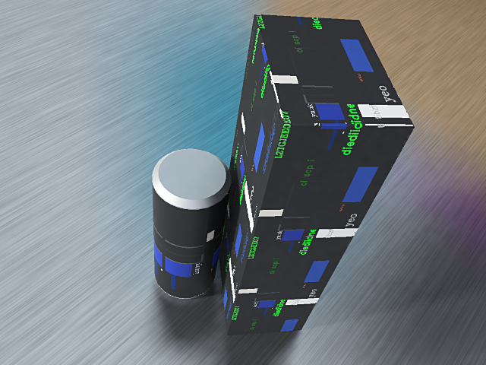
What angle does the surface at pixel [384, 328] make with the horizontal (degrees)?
0°
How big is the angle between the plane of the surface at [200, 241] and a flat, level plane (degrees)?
90°
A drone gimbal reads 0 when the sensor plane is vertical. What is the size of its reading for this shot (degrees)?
49°
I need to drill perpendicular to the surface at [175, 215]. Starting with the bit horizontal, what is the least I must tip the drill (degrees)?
0°
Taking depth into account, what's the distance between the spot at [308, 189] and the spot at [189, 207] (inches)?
3 inches
